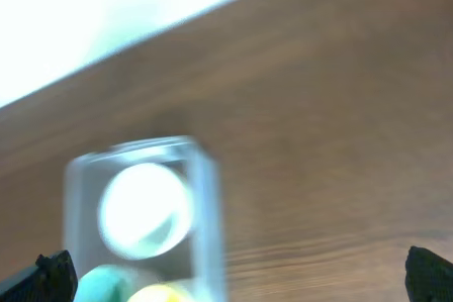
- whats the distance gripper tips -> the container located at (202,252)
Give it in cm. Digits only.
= 29.3
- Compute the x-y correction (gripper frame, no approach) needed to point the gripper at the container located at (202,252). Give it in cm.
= left: 3.6; down: 19.2
